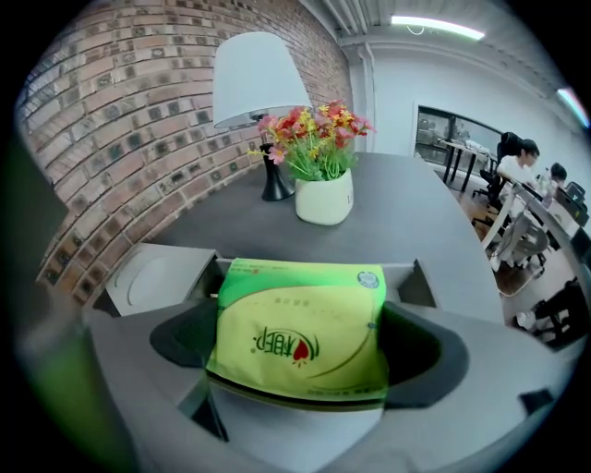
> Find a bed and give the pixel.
Bed not visible
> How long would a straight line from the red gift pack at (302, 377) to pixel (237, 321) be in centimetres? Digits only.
Red gift pack not found
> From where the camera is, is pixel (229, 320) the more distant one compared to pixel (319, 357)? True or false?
True
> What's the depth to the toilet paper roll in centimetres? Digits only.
Can't see any toilet paper roll
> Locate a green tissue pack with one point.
(299, 328)
